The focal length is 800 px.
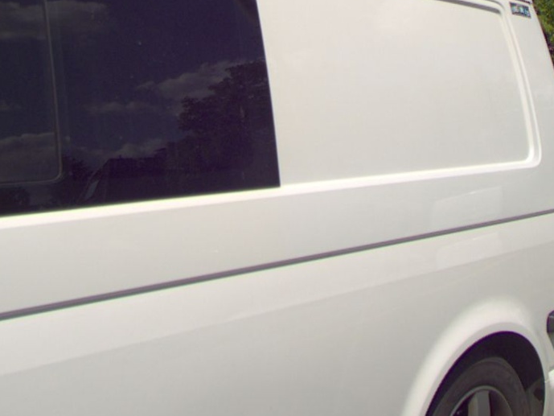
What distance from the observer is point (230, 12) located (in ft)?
6.56

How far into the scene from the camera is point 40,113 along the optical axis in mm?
1597

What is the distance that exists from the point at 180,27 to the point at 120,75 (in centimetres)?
23

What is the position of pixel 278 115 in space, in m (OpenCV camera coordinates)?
(0.00, -0.22, 1.97)

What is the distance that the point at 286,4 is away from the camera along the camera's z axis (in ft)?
6.60

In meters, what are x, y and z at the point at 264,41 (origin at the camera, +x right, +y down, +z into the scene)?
(-0.03, -0.42, 2.04)

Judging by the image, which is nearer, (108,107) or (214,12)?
(108,107)

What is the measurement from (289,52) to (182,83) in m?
0.32

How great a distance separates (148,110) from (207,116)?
6.9 inches

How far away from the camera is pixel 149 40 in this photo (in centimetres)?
182

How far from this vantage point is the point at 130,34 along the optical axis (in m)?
1.75

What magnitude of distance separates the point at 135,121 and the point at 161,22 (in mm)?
324

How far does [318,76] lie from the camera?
6.89ft

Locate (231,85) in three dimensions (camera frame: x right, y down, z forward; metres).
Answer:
(-0.11, -0.29, 1.96)

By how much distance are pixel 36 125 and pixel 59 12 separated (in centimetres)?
27

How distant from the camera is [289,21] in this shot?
6.63ft

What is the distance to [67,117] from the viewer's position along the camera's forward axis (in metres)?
1.64

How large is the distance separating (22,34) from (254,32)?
65cm

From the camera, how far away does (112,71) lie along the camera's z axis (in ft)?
5.57

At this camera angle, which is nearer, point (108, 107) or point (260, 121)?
point (108, 107)
